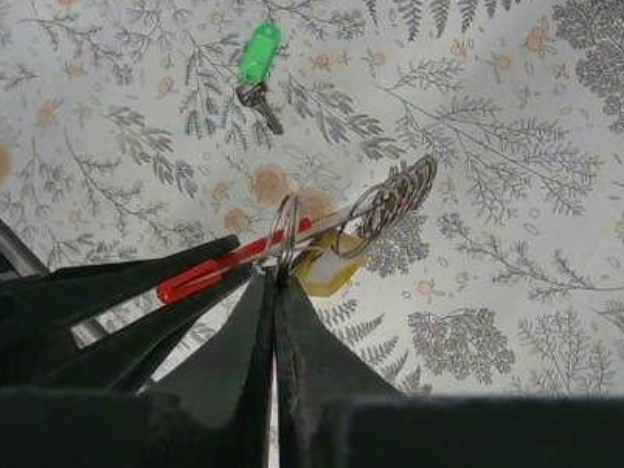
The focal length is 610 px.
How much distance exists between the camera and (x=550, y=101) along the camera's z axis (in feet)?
1.385

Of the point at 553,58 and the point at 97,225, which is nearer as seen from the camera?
the point at 553,58

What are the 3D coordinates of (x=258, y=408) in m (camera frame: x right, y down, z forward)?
(-0.006, 0.021, 0.072)

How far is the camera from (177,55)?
482mm

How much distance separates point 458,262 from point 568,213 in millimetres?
80

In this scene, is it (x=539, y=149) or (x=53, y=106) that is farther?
(x=53, y=106)

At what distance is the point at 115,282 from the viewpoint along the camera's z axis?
188 mm

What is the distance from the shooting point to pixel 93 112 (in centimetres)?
49.7

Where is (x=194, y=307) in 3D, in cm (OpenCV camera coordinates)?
(-3.8, 2.4, 19.7)

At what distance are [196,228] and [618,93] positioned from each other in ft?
1.040

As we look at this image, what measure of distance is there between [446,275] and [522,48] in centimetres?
16.7

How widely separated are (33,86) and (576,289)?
1.512 ft

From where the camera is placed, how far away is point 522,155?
0.426 m

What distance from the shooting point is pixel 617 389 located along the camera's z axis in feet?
1.352

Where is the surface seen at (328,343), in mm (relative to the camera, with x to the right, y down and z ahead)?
(3, 18, 101)

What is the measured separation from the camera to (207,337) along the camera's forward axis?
0.474 metres

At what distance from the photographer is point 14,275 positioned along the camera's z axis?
1.656 ft

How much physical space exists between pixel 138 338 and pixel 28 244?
0.377m

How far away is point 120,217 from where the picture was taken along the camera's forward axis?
491 mm

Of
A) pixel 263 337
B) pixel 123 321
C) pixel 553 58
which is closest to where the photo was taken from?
pixel 263 337

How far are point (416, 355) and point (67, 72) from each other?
0.367 meters

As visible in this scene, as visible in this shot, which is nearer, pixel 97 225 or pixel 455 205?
pixel 455 205

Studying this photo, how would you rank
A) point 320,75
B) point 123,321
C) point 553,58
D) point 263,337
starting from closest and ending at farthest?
point 263,337, point 553,58, point 320,75, point 123,321
